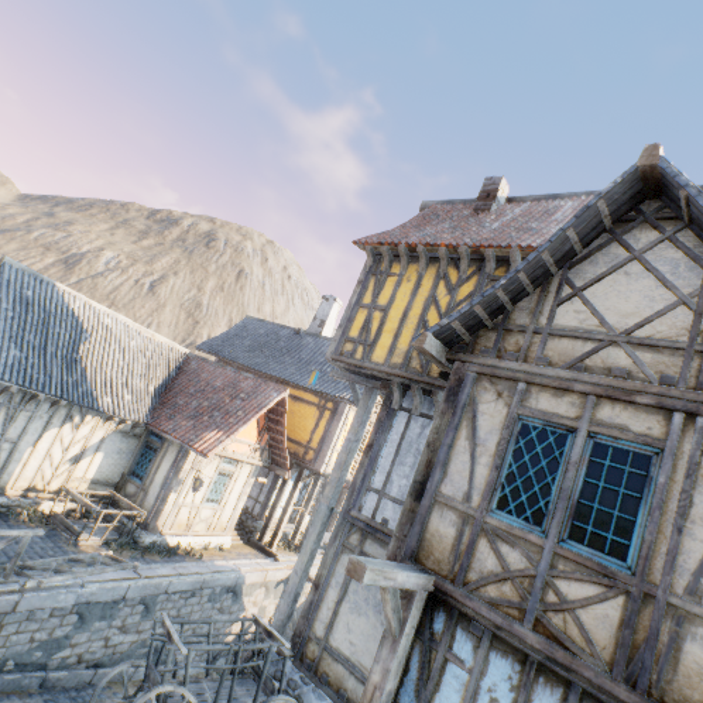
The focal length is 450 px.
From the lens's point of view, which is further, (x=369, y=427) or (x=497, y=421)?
(x=369, y=427)

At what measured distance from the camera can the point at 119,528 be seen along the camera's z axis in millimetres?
13956

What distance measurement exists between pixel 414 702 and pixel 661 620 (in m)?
3.02

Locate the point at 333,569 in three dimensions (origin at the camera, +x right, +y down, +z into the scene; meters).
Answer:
(-0.38, 4.43, 9.27)

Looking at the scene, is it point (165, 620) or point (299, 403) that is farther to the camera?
point (299, 403)

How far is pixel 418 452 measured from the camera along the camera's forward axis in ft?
30.5

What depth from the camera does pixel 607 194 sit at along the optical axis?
5.94 metres

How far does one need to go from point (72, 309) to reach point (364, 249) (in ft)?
32.7

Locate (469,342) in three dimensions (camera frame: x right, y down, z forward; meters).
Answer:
(1.80, -0.14, 7.03)

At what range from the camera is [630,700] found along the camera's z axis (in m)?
4.33

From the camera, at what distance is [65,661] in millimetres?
10448

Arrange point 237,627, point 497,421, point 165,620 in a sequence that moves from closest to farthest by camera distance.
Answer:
point 497,421 → point 165,620 → point 237,627

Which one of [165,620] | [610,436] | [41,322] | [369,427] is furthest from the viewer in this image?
[369,427]

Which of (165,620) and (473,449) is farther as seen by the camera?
(165,620)

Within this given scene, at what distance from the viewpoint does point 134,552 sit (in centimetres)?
1341

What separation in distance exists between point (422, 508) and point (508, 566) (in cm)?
129

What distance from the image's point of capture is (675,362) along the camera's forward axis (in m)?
5.28

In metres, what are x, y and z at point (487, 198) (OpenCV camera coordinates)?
(3.58, -4.06, 11.99)

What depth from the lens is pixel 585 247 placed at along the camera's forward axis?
6484 mm

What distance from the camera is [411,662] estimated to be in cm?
583

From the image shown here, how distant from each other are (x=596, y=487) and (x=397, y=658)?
3.08 metres

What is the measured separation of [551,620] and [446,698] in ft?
5.37

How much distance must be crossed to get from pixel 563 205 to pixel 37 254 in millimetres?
86864
